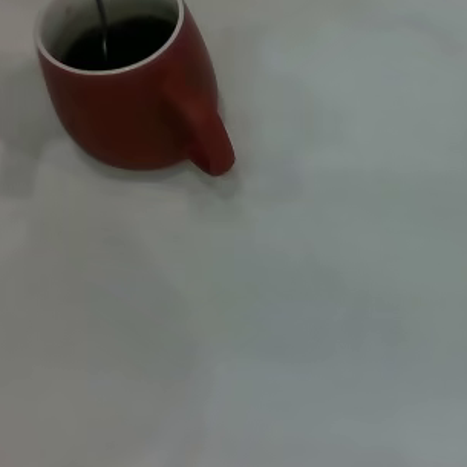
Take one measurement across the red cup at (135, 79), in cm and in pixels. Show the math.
True span ≈ 9.4 cm
Edges: (52, 102), (210, 60)
Apparent span = √((210 − 52)² + (102 − 60)²) = 163 px
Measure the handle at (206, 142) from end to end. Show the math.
True span ≈ 5.1 cm
Edges: (187, 92), (219, 175)
Apparent span = √((219 − 187)² + (175 − 92)²) = 89 px
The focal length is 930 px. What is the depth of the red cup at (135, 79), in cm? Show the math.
Distance from the camera = focal length × true span / apparent span = 930 × 9.4 / 163 = 53.6 cm
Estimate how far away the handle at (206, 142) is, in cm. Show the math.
Distance from the camera = focal length × true span / apparent span = 930 × 5.1 / 89 = 53.3 cm
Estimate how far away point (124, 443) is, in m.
0.49
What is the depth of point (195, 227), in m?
0.55
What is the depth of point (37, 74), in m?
0.61
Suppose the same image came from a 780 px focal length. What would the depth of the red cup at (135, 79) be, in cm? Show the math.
Distance from the camera = focal length × true span / apparent span = 780 × 9.4 / 163 = 45.0 cm
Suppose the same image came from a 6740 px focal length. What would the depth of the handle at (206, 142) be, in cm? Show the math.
Distance from the camera = focal length × true span / apparent span = 6740 × 5.1 / 89 = 386.2 cm
